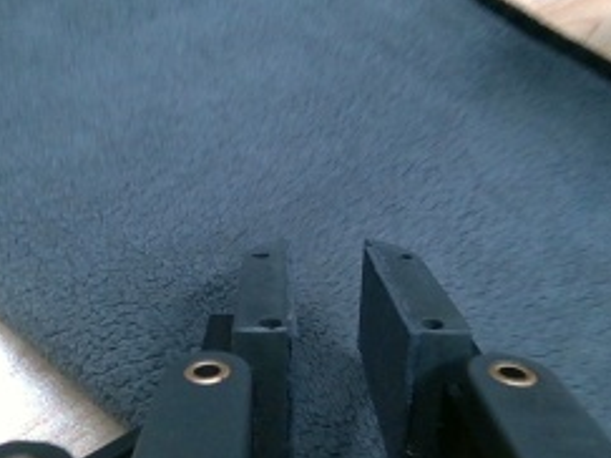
> What's the z-distance of the spot at pixel (x=154, y=192) from the camera?
Roughly 0.120 m
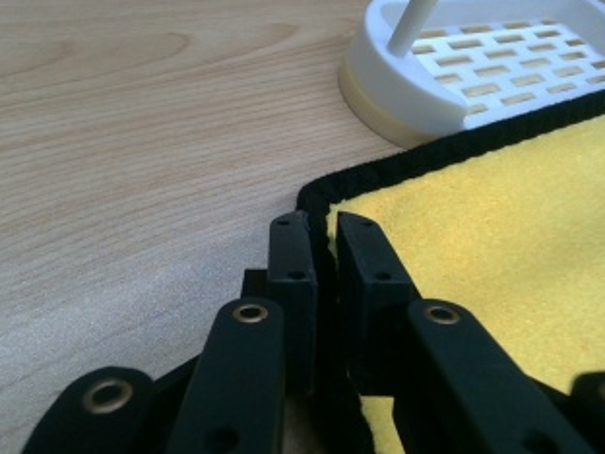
> What's the z-distance of the spot at pixel (x=557, y=177) from the camera?
Roughly 0.162 m
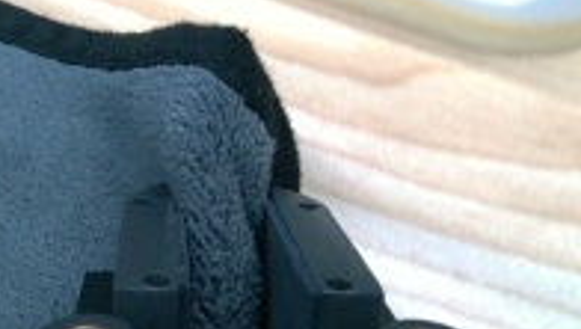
> What's the z-distance of the spot at pixel (x=377, y=90) from the camera?
Roughly 0.158 m
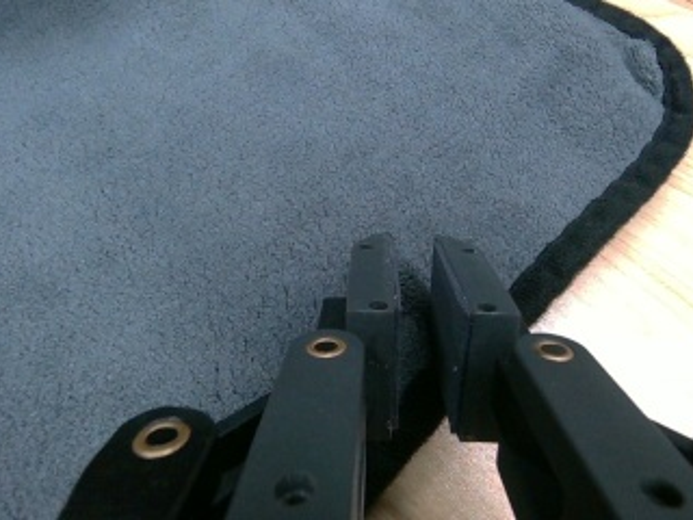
> What's the z-distance of the spot at pixel (x=514, y=237) from the camera?
Roughly 0.104 m
